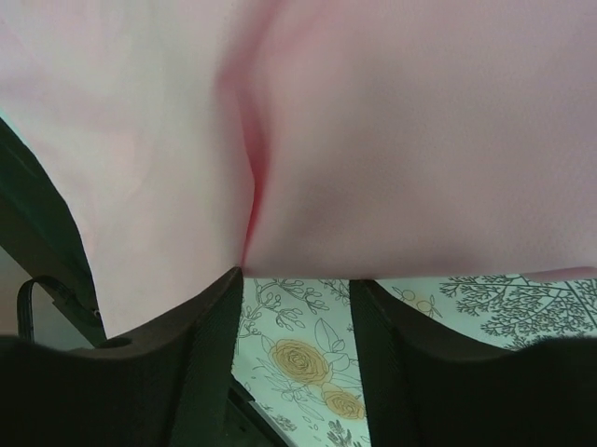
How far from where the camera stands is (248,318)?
22.2 centimetres

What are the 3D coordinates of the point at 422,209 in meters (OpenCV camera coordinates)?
(0.042, -0.006, 0.126)

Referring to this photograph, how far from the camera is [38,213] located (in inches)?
9.84

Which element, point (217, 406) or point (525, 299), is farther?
point (525, 299)

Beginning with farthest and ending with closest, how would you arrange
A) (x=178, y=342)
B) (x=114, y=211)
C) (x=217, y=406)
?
(x=114, y=211), (x=217, y=406), (x=178, y=342)

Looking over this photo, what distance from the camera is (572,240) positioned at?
112 millimetres

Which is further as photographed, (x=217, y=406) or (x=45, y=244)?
(x=45, y=244)

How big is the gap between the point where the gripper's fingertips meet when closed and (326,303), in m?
0.049

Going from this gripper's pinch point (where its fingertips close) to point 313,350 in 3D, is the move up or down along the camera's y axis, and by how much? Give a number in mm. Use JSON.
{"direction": "down", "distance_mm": 53}

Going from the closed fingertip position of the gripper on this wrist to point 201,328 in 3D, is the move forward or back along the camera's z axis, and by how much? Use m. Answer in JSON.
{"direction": "back", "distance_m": 0.059}

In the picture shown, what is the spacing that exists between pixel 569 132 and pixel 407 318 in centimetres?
7.4

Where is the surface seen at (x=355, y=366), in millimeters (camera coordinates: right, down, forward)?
(32, 79, 208)

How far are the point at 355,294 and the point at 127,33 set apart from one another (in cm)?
14.4

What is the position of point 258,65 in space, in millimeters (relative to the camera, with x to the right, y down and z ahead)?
(-15, -60, 135)

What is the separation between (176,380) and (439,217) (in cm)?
9.5

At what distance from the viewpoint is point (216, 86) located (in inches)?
5.61

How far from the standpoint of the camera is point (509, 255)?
4.74 inches

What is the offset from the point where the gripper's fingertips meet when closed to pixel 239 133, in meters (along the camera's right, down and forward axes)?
(-0.023, -0.058, 0.001)

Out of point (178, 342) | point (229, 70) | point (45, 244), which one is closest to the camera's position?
point (178, 342)

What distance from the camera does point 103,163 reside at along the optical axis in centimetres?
19.2

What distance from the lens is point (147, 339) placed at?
0.251ft

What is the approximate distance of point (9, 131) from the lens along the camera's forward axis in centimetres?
21.8

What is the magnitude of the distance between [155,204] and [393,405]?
0.485 feet

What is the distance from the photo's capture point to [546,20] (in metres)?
0.098

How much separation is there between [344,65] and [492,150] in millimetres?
55

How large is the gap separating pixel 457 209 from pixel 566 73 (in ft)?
0.156

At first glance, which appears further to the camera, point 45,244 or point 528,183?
point 45,244
